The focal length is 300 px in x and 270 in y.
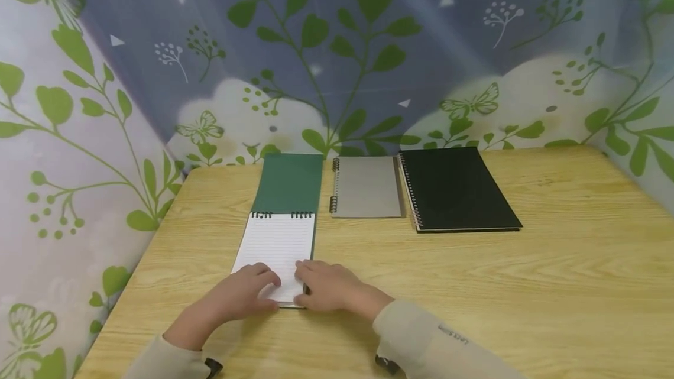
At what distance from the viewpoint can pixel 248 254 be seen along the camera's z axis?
562 mm

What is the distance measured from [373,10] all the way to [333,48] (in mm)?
94

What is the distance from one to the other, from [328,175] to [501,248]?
382mm

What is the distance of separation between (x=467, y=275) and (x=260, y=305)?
33.4 cm

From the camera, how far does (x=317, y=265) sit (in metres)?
0.479

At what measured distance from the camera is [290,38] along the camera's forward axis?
1.720 ft

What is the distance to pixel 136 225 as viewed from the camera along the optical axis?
56.6 centimetres

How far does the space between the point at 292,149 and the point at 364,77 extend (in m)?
0.266

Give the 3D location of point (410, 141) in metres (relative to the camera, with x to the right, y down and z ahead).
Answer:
(0.174, -0.127, 0.721)

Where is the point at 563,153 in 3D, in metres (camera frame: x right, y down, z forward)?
(0.523, -0.093, 0.717)

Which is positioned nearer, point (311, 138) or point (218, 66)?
point (218, 66)

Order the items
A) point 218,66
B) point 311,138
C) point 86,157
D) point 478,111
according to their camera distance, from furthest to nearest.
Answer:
point 311,138 → point 478,111 → point 218,66 → point 86,157

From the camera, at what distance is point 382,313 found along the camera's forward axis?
0.364m

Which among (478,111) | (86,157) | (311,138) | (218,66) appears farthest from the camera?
(311,138)

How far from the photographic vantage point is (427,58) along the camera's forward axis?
0.556 metres

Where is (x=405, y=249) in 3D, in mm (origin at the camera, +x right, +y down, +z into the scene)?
(124, 122, 551)

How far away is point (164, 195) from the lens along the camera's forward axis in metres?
0.657

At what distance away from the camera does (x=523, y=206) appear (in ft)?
1.972

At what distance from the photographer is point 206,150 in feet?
2.438

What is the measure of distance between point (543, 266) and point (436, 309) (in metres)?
0.200

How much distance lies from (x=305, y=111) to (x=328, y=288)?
42.1cm

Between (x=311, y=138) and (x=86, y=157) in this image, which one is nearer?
(x=86, y=157)

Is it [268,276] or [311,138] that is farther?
[311,138]
